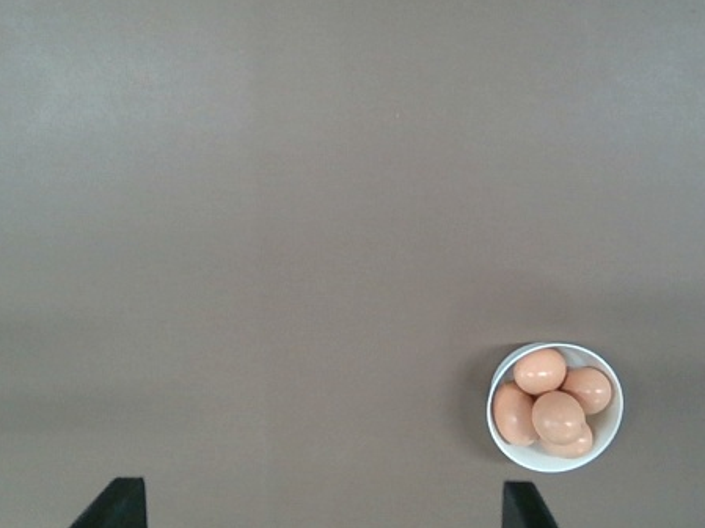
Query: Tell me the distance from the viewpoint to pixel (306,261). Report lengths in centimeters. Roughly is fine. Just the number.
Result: 55
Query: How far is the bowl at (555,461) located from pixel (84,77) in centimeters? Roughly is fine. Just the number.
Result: 53
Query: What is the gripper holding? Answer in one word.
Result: Nothing
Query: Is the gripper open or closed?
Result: The gripper is open.
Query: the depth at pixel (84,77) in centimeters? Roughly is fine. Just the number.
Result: 54
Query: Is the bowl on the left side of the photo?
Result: No, it's on the right.
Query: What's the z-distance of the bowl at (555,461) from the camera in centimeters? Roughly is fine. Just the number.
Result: 53
